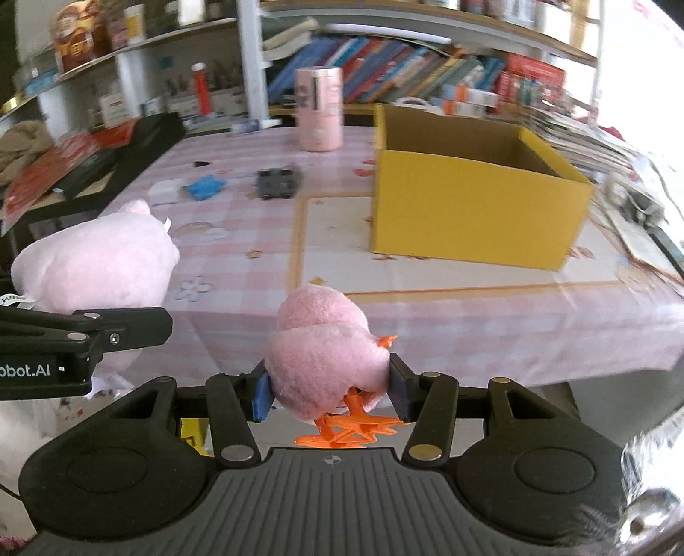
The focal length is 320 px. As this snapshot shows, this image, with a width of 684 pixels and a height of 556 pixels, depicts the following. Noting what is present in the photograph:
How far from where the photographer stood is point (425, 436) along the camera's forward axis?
0.061m

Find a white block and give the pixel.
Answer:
(165,190)

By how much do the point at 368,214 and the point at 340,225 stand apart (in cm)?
4.5

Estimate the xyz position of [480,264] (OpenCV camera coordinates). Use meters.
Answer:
(0.166, -0.022, 0.328)

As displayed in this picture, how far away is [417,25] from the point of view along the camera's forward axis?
2.108ft

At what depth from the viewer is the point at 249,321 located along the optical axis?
0.289m

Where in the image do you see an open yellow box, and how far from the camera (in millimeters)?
[475,205], 282 millimeters

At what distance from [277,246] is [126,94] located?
80.7 centimetres

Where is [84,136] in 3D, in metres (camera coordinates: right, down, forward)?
(-0.715, -0.429, 0.640)

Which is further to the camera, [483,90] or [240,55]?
[240,55]

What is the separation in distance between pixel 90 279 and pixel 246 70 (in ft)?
2.340

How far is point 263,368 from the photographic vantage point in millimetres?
115

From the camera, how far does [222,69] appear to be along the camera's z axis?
2.550ft

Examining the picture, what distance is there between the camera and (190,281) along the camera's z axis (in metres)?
0.316

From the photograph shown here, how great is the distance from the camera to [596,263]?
33.2cm

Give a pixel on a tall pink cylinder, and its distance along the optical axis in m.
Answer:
(319, 109), 0.508 m

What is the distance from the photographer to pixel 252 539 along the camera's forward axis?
35 millimetres

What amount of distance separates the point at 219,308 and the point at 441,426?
260mm

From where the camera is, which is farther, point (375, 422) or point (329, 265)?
point (329, 265)

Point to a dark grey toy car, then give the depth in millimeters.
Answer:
(278, 183), 420 millimeters

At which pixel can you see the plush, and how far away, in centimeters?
[98, 270], 10.9 centimeters

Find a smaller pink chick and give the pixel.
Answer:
(325,355)

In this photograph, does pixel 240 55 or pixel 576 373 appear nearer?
pixel 576 373
